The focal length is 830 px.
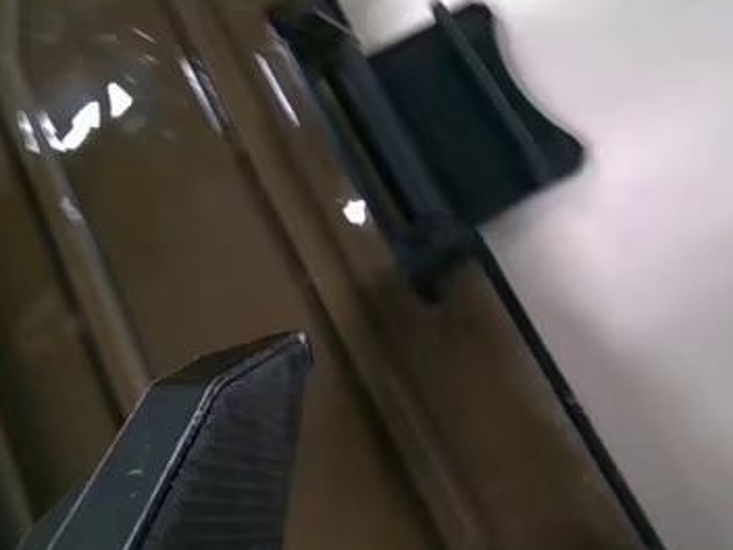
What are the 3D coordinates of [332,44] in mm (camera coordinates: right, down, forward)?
(-5, -37, 134)

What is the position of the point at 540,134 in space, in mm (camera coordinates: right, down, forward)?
(27, -21, 124)

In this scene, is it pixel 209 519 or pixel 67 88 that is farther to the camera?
pixel 67 88

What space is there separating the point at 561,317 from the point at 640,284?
0.040 ft

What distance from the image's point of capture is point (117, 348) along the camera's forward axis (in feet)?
0.434

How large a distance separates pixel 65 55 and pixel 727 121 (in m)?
0.115

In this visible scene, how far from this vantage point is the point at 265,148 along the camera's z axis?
0.136 meters

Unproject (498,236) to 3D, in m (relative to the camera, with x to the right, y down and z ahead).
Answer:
(0.020, -0.006, 0.120)

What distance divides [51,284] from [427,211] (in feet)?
0.208

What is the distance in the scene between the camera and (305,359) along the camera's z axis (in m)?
0.100

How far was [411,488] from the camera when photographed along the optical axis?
0.367 ft

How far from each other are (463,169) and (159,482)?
7.3cm

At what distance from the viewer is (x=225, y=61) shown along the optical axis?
14.4cm

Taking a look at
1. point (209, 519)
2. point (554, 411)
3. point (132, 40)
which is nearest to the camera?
point (209, 519)

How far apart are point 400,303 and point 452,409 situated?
0.058 ft

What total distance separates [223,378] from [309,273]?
4.7 cm

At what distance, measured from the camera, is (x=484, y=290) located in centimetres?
11.8

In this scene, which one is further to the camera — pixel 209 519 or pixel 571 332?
pixel 571 332

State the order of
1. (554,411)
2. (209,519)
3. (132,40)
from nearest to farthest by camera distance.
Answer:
(209,519), (554,411), (132,40)

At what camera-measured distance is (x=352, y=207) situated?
0.128 metres

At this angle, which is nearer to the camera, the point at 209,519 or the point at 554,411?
the point at 209,519

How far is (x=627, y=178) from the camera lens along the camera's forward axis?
0.389ft

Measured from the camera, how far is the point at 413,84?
0.429 feet
